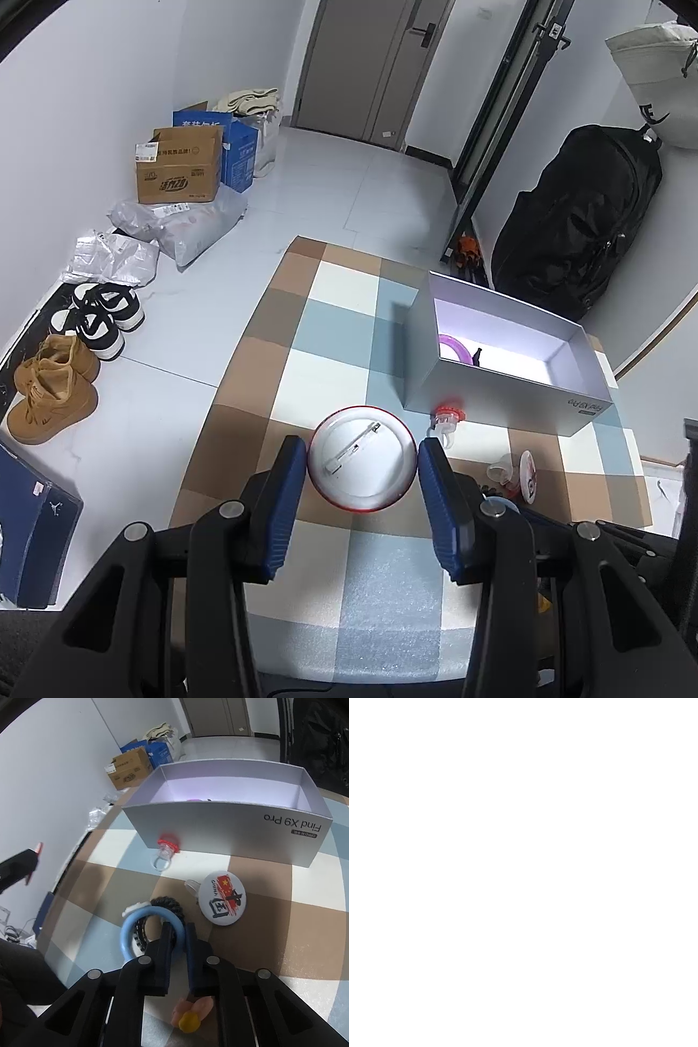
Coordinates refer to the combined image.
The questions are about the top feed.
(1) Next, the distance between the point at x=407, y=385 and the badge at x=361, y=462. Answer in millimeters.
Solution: 141 millimeters
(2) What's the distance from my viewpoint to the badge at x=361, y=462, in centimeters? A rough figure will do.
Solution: 12 centimeters
